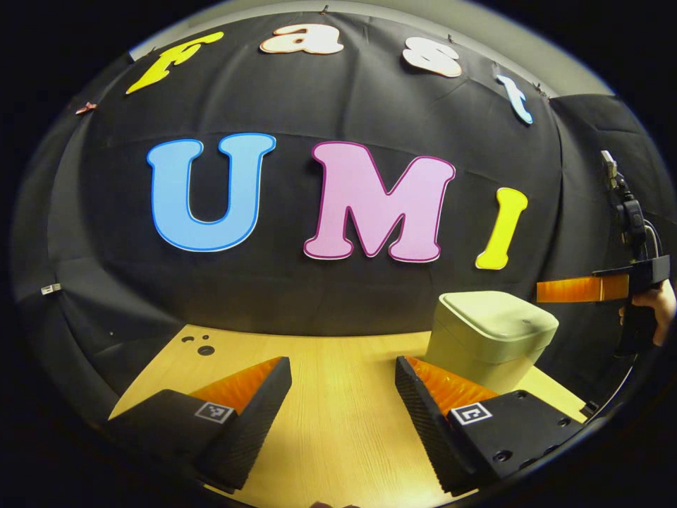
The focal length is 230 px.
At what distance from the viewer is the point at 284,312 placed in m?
0.595

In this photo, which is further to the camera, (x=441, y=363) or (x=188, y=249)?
(x=188, y=249)

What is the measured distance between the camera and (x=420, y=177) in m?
0.508

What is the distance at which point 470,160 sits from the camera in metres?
0.505

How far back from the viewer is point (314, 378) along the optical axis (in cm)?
47.1

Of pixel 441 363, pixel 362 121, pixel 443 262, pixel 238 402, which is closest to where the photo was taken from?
pixel 238 402

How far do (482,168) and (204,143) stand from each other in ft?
2.409

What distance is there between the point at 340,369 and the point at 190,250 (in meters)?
0.514

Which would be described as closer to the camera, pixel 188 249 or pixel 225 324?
pixel 188 249

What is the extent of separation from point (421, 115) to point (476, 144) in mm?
190

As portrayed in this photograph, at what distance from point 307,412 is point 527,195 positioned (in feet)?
3.133

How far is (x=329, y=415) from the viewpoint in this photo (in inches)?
13.75

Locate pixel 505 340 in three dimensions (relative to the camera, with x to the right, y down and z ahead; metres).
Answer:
(0.225, 0.130, 0.220)

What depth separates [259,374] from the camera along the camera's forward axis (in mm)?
116

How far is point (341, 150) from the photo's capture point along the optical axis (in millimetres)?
462

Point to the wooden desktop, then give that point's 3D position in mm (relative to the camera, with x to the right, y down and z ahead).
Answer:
(341,416), at (5, 378, 349)

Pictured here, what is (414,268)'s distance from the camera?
58.6 cm

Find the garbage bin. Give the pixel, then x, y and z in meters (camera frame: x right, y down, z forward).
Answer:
(489, 339), at (0.206, 0.130, 0.236)

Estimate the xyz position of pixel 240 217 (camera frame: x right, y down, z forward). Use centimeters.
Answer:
(-21.9, -9.3, 46.7)
